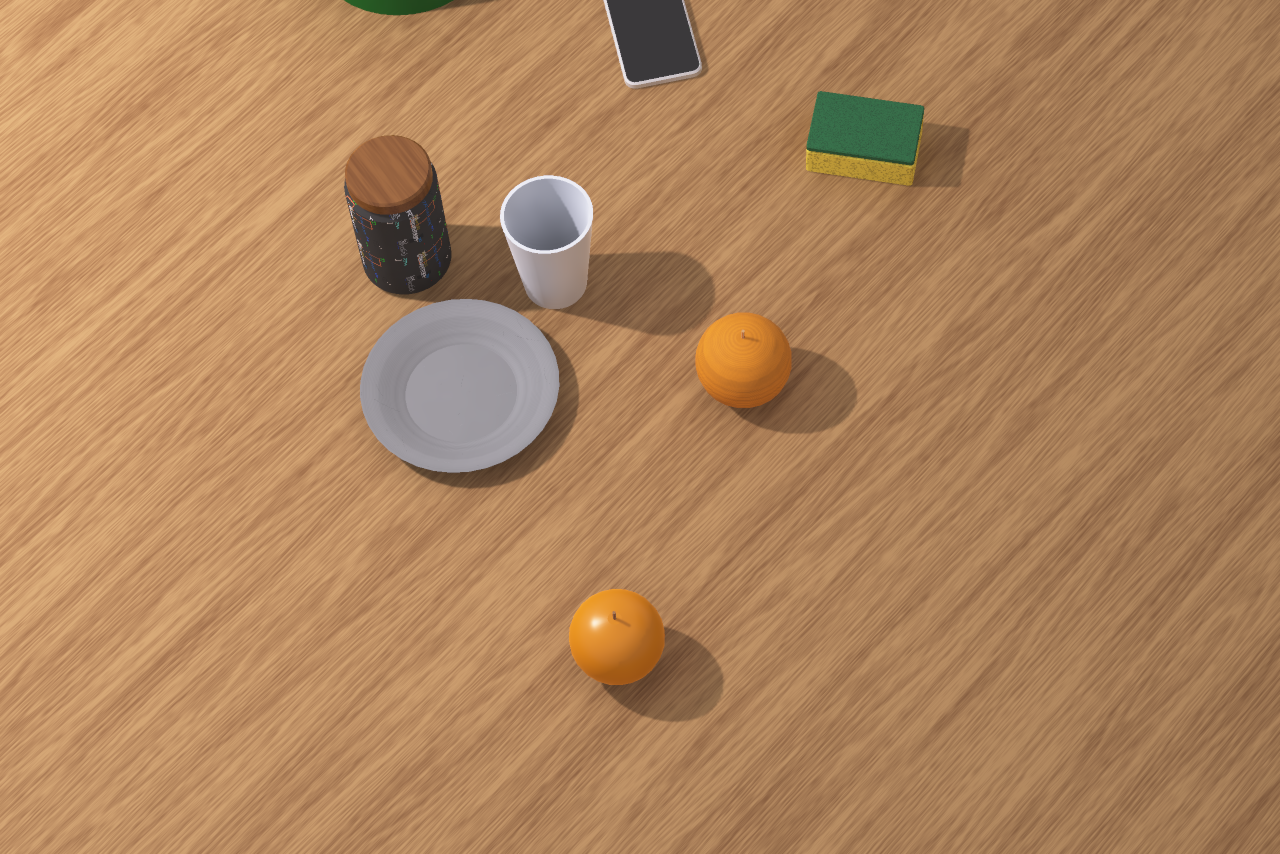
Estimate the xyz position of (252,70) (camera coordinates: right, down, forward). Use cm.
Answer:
(-34.3, -31.6, 237.3)

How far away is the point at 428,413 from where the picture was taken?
86.29 inches

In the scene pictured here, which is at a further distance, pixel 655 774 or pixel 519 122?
pixel 519 122

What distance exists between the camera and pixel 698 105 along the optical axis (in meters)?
2.334

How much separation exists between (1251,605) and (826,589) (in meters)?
0.330

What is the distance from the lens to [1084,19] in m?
2.361

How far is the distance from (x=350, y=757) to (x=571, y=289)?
434 mm

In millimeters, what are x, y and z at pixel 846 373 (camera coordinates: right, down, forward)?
(169, -44, 2198)

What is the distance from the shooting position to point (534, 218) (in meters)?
2.214

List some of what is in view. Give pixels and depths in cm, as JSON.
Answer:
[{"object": "jar", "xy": [397, 214], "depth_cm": 214.8}, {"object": "cup", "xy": [549, 227], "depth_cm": 222.9}]

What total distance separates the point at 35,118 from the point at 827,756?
0.912 meters

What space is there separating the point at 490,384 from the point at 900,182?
394 mm

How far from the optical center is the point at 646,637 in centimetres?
202.7

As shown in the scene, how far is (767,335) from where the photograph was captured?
7.019 ft

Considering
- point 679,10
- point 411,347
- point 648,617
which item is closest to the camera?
point 648,617

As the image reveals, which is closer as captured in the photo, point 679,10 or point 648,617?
point 648,617

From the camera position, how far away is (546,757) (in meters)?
2.046

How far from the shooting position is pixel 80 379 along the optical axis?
2.226 metres
